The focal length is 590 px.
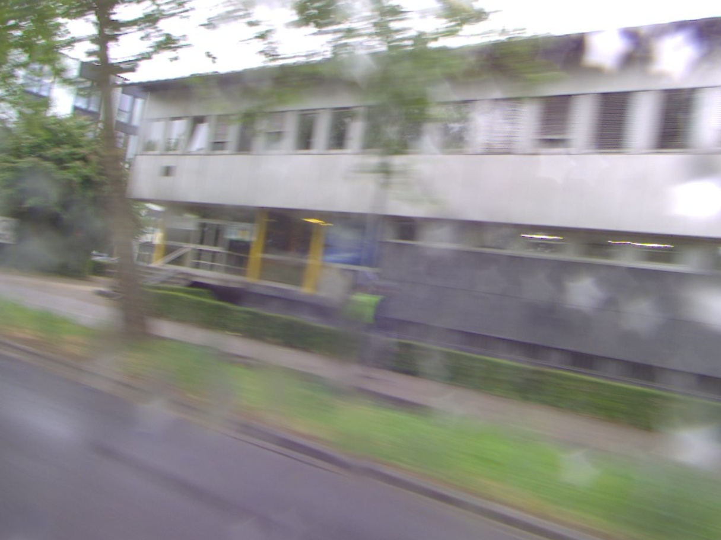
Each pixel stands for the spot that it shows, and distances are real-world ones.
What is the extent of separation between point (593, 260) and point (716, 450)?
7.44m

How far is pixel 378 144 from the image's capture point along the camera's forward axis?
7.65 meters

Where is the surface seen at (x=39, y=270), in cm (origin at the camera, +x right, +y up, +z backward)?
(-1560, -5, -2979)

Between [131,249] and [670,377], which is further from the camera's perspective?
[670,377]

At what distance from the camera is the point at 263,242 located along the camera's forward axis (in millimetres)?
22770

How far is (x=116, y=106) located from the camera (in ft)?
28.1

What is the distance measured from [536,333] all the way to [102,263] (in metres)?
30.4

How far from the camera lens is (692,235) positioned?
42.9 feet

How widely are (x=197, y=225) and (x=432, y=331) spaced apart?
11733 mm

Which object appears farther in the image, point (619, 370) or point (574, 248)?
point (574, 248)

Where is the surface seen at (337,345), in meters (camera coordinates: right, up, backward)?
(-0.49, -1.63, -13.08)

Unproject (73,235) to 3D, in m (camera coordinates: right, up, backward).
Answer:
(-14.71, 1.68, -31.36)

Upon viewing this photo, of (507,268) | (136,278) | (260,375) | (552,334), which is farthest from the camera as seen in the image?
(507,268)

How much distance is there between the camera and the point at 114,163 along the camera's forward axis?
862 cm

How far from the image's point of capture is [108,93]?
850cm

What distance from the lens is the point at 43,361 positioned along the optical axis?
769 cm

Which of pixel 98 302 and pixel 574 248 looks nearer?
pixel 574 248

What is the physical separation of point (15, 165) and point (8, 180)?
1.04m

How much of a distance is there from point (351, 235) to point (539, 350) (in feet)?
25.1

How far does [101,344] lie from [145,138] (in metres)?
20.0

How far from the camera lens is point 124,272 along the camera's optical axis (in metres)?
8.82

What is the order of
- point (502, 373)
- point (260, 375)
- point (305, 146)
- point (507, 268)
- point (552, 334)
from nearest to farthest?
point (260, 375) → point (502, 373) → point (552, 334) → point (507, 268) → point (305, 146)

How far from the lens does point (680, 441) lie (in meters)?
8.52
